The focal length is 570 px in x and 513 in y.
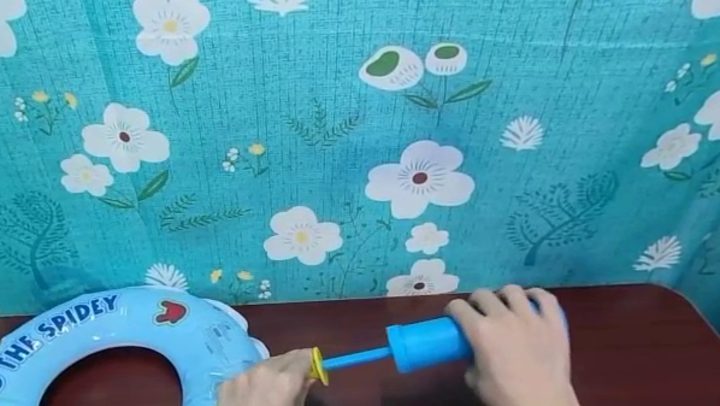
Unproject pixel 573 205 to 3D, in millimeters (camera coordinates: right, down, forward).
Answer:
(232, 5, 688)

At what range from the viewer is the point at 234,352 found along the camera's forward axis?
1.988ft

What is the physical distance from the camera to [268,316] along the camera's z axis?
77.1cm

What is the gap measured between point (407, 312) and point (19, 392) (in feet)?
1.642

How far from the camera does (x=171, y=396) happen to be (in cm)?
58.8

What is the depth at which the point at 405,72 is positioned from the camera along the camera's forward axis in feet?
1.911

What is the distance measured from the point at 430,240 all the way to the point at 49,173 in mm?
459

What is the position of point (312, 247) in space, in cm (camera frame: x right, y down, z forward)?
(-5.8, 6.2, 71.1)

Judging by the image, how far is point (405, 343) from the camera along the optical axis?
0.549 metres

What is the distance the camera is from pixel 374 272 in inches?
29.66

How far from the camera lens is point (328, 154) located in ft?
2.056

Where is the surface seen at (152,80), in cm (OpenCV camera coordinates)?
(-20.1, -13.3, 54.1)

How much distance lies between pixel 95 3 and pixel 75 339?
0.404 meters

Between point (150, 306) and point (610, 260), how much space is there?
0.580 meters

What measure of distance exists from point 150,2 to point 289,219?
302 millimetres

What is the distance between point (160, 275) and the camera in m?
0.710

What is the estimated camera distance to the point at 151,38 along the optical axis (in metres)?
0.514
